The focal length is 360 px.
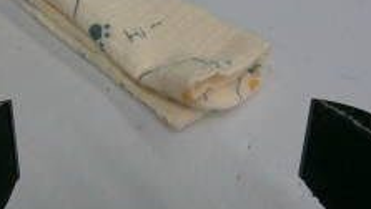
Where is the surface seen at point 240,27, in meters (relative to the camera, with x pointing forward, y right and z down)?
(0.251, 0.035, -0.052)

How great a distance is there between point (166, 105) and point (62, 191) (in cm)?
6.8

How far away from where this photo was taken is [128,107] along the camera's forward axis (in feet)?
0.643

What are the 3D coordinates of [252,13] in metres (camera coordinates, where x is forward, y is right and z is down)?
(0.262, 0.044, -0.063)

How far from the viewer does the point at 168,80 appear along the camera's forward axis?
180 mm

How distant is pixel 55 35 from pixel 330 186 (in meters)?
0.189

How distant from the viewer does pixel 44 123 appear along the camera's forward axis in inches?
7.17

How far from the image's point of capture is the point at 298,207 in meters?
0.171

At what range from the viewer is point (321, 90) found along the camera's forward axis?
0.221 m

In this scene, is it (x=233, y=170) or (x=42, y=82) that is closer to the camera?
(x=233, y=170)

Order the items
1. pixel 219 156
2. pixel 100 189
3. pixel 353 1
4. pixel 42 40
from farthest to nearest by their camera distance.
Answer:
pixel 353 1, pixel 42 40, pixel 219 156, pixel 100 189

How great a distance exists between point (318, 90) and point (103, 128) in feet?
0.405

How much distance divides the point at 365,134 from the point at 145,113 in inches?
4.88

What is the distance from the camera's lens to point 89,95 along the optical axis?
0.198 metres

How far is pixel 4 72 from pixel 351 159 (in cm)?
18.7

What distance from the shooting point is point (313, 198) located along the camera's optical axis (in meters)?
0.175

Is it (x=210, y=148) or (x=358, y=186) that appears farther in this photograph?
(x=210, y=148)

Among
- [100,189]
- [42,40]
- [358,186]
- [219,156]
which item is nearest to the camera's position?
[358,186]

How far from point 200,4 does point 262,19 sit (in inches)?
1.71

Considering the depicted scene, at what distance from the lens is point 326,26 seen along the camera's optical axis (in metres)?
0.261

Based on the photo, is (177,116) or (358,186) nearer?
(358,186)

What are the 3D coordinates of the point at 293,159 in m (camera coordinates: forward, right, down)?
(0.187, 0.051, 0.027)

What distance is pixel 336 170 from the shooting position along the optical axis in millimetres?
95
